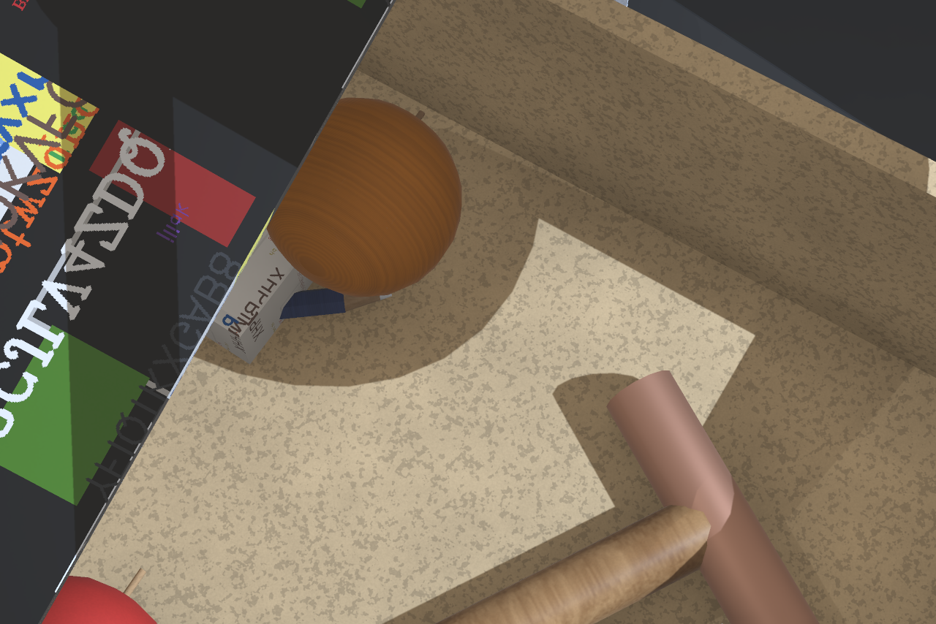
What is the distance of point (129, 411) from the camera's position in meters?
0.453

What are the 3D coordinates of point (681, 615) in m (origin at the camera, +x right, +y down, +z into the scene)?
(0.076, 0.107, 0.566)

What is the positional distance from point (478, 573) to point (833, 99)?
3.918 feet

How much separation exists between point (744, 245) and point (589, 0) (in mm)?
121

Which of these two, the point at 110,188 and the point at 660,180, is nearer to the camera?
the point at 110,188

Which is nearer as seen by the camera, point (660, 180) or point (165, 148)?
point (165, 148)

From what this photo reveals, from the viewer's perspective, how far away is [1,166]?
0.451 m

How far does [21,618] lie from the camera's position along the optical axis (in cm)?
44.5

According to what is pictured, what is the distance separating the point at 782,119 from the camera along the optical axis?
1.669 feet

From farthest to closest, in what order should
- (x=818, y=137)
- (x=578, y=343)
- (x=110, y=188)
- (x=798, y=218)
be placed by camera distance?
(x=578, y=343), (x=798, y=218), (x=818, y=137), (x=110, y=188)

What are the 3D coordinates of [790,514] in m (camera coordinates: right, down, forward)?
(0.117, 0.073, 0.580)

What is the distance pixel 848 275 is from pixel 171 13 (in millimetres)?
257

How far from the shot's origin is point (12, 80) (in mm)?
453

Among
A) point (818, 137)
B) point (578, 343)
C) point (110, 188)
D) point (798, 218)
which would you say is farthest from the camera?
point (578, 343)

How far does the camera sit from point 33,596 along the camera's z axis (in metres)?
0.446

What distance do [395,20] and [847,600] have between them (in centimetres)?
26.7

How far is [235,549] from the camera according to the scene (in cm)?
57.7

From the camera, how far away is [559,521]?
0.580 meters

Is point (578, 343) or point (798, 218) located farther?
point (578, 343)

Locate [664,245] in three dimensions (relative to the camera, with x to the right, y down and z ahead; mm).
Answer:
(76, -26, 621)

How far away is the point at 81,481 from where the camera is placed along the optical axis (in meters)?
0.450

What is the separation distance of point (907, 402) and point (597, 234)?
133 mm

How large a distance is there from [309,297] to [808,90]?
22.0 cm
